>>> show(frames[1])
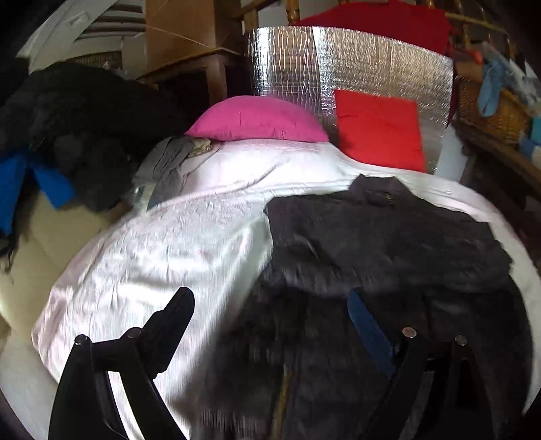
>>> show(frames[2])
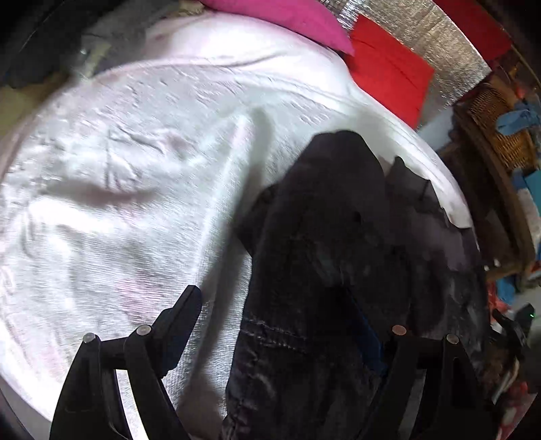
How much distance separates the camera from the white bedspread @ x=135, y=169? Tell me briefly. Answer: Close to 15.5 cm.
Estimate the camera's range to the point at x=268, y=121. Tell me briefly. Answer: I'd estimate 23.9 cm.
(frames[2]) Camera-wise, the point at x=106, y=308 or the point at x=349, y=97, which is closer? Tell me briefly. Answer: The point at x=106, y=308 is nearer.
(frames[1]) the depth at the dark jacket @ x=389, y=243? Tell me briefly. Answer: The dark jacket @ x=389, y=243 sits about 25.6 cm away.
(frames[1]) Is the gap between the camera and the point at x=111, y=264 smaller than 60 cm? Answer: yes
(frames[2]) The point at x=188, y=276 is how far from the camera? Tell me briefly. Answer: About 13.5 cm.
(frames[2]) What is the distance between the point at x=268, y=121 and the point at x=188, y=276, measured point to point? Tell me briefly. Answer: roughly 20.9 cm
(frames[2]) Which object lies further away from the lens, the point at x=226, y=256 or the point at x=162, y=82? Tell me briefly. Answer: The point at x=162, y=82, it's more distant.
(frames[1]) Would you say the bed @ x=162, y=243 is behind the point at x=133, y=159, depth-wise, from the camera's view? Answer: no
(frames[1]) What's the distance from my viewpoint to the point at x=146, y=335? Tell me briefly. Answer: Maybe 6.6 cm.
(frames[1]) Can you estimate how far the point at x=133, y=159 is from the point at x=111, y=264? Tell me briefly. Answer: It's about 29.2 cm.
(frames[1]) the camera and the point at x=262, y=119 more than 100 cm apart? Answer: no
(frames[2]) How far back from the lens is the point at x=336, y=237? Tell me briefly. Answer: 13.3 cm, roughly.
